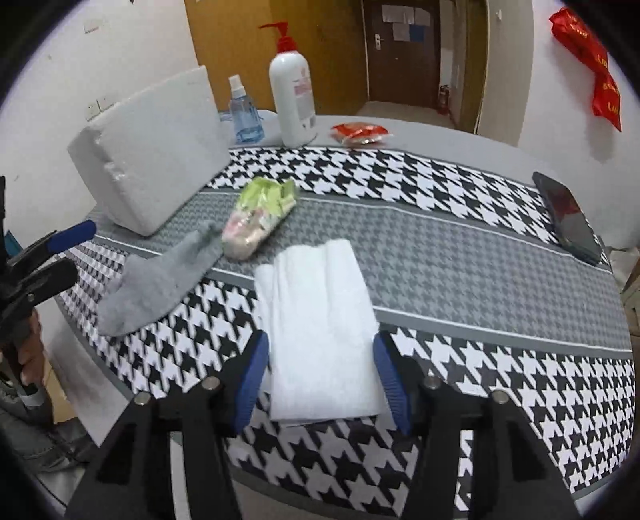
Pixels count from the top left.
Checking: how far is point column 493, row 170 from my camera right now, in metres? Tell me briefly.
In this image, the depth of point column 493, row 170 is roughly 0.256m.

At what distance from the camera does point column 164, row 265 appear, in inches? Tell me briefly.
The camera sees point column 164, row 265 at a depth of 8.2in.

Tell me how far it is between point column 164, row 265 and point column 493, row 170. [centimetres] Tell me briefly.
A straight line from point column 164, row 265 to point column 493, row 170 would be 42.0cm long.

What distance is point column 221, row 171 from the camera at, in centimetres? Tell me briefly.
In camera coordinates, point column 221, row 171 has a depth of 31.3cm.

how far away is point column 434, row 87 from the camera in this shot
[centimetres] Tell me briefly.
Point column 434, row 87 appears at a camera distance of 244.7cm.

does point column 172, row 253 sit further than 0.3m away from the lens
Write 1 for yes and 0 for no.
0

